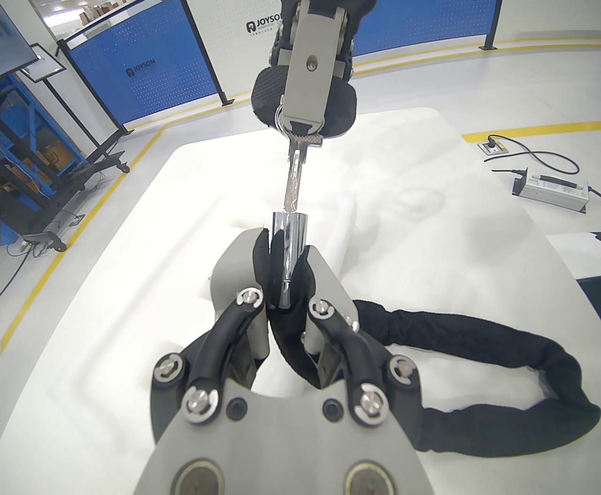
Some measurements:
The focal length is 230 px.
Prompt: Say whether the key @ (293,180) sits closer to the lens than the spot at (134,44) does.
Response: Yes.

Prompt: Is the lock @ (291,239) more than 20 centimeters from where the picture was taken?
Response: No.

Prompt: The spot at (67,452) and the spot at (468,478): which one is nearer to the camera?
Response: Comparing how far the spot at (67,452) and the spot at (468,478) are from the camera, the nearer is the spot at (468,478).

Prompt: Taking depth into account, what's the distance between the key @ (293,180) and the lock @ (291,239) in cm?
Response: In the real scene, the key @ (293,180) and the lock @ (291,239) are separated by 3.1 centimeters, point to point.

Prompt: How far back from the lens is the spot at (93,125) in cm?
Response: Looking through the camera, the spot at (93,125) is about 261.4 centimeters away.

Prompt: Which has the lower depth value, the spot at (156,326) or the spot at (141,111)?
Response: In the comparison between the spot at (156,326) and the spot at (141,111), the closer to the camera is the spot at (156,326).

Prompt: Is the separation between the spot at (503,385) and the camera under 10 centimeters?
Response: No.

